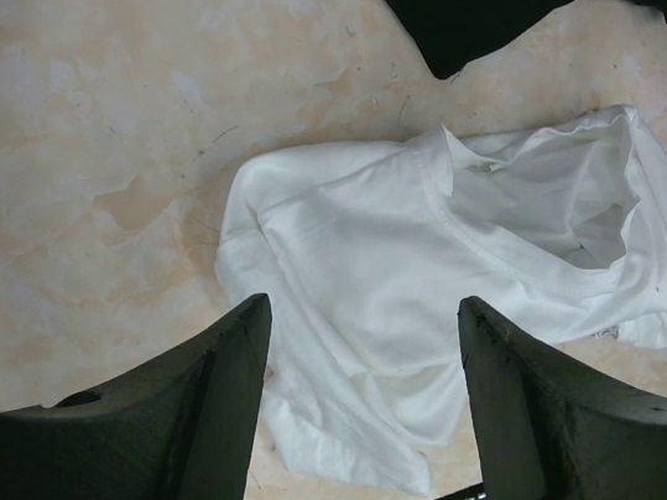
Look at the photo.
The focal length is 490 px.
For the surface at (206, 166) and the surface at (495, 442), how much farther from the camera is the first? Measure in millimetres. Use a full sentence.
Seen from the camera, the surface at (206, 166) lies further off than the surface at (495, 442) by about 193 millimeters.
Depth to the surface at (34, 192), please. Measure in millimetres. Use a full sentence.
From where the picture was taken, the surface at (34, 192) is about 279 millimeters away.
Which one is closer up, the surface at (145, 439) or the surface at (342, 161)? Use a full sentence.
Checking the surface at (145, 439) against the surface at (342, 161), the one with less depth is the surface at (145, 439).
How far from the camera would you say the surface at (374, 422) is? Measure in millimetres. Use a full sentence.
The camera sees the surface at (374, 422) at a depth of 271 millimeters.
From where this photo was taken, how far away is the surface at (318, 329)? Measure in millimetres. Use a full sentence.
From the viewpoint of this photo, the surface at (318, 329) is 265 millimeters away.
